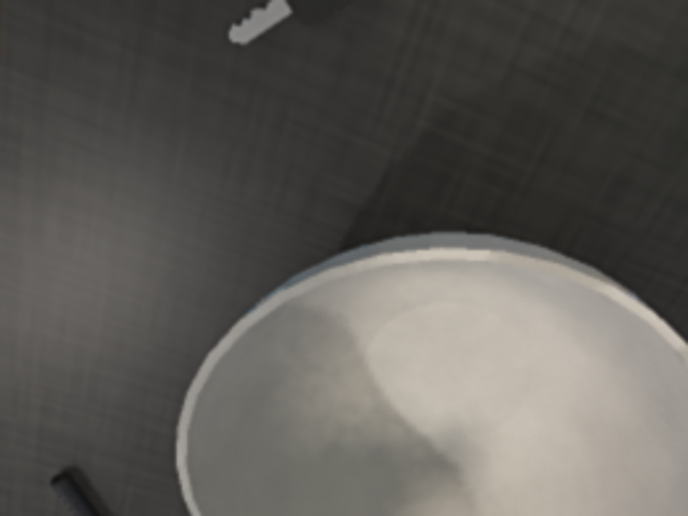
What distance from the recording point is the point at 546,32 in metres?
0.204

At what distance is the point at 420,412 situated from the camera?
0.269 metres

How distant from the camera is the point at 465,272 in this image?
0.231m

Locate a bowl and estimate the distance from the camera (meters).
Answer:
[449,438], 0.273 meters

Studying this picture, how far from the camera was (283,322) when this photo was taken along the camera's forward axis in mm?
225

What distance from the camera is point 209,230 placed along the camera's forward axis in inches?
9.90

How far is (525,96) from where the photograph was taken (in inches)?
8.39
